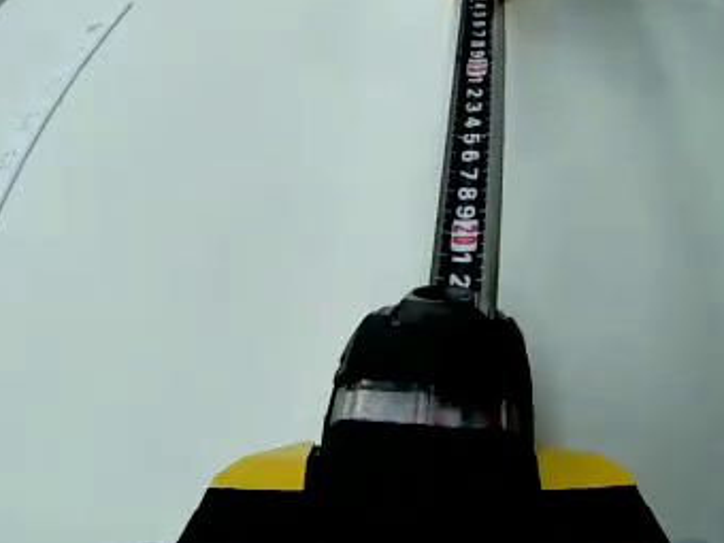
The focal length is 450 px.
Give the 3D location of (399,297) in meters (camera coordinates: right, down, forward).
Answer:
(0.015, 0.010, 0.184)

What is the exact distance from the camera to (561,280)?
168mm

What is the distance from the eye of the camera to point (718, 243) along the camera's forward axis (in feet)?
0.501

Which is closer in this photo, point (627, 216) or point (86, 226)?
point (627, 216)

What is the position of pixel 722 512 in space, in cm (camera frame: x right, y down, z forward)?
(12.9, 9.8, 11.2)

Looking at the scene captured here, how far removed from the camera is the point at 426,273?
0.184 meters

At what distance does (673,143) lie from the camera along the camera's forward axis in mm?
177

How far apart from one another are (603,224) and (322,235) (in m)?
0.125

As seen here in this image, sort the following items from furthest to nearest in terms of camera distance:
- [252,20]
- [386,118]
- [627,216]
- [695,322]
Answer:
1. [252,20]
2. [386,118]
3. [627,216]
4. [695,322]

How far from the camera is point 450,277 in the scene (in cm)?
17.6

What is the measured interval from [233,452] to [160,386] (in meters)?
0.050

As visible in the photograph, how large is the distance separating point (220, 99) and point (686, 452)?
1.029 feet

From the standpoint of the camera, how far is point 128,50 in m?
0.349

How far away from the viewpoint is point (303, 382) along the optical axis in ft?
0.590

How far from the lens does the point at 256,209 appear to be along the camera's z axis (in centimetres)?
22.2

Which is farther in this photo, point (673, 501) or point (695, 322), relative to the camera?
point (695, 322)

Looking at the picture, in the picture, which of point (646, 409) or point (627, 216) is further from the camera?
point (627, 216)

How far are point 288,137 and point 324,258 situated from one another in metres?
0.080

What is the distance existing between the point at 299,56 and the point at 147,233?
5.70 inches

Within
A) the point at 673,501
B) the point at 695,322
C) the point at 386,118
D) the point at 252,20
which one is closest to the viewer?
the point at 673,501

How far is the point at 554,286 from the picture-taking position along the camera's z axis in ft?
0.552

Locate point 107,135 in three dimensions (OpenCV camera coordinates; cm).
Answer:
(-19.9, -9.5, 29.4)

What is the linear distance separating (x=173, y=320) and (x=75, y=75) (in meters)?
0.338
